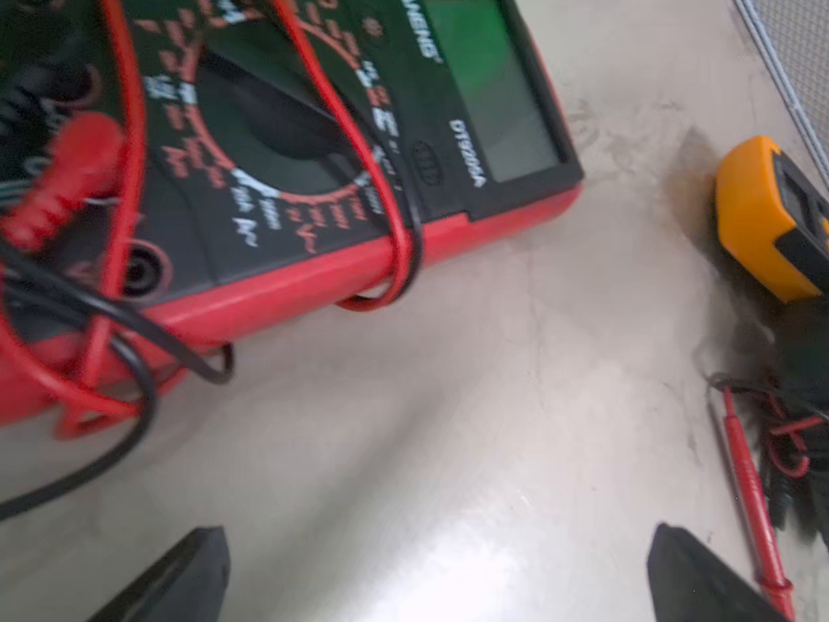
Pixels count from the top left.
In the picture from the camera on the wrist, what's the up/down difference between the dark multimeter @ [261, 228] and the gripper's direction line (centimetres)? Answer in a sentence. The TCP, moving up or down in the tool frame to center on the dark multimeter @ [261, 228], needs to go 5.7 cm up.
Camera-to-dark multimeter @ [261, 228] range (centimetres)? Answer in a sentence. From the lens, the dark multimeter @ [261, 228] is about 9.5 cm away.
Should you shift left or right to be lined up with the dark multimeter @ [261, 228]? Answer in a sentence. Measured against the claw, the dark multimeter @ [261, 228] lies left.
